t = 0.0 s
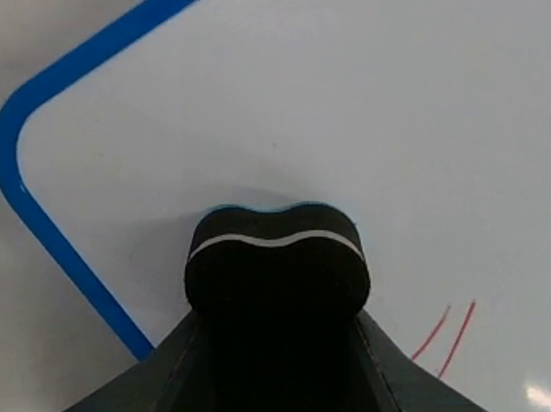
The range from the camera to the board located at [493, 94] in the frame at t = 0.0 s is 15 centimeters.
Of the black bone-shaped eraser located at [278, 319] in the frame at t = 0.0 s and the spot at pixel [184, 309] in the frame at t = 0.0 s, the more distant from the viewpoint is the spot at pixel [184, 309] in the frame at t = 0.0 s.
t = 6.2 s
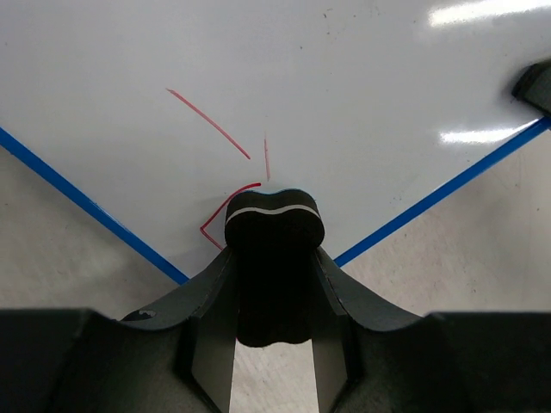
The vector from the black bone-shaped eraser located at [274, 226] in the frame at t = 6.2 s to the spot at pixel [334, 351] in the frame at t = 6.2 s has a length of 6 centimeters.
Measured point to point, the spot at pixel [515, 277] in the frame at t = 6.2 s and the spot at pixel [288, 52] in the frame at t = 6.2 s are 34 centimeters apart.
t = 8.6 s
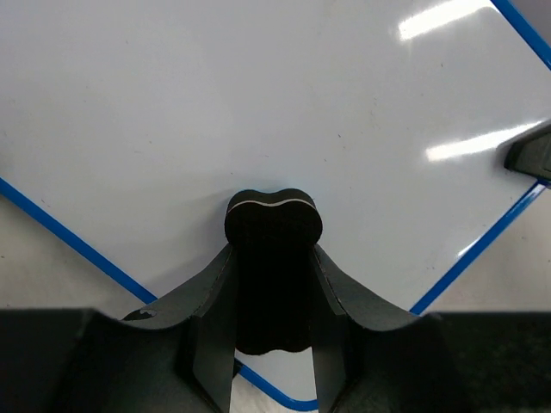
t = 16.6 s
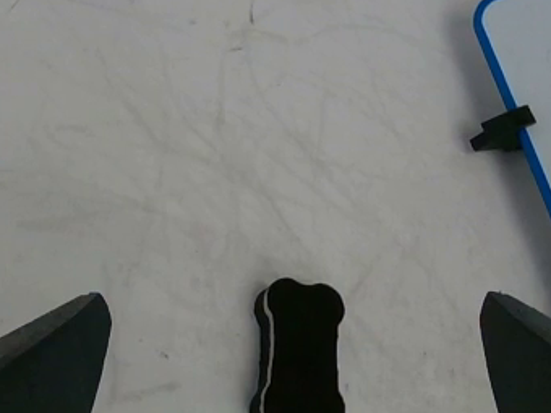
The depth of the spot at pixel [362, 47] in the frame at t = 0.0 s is 14 centimeters.
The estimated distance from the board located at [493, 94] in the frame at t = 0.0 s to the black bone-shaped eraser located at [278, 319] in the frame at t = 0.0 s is 7 centimeters.
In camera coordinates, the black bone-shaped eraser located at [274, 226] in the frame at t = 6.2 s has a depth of 13 centimeters.
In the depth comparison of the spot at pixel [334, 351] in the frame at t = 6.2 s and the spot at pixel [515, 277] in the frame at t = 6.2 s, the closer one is the spot at pixel [334, 351] in the frame at t = 6.2 s.
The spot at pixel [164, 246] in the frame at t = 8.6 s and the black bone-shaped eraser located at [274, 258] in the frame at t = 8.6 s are 5 centimeters apart.
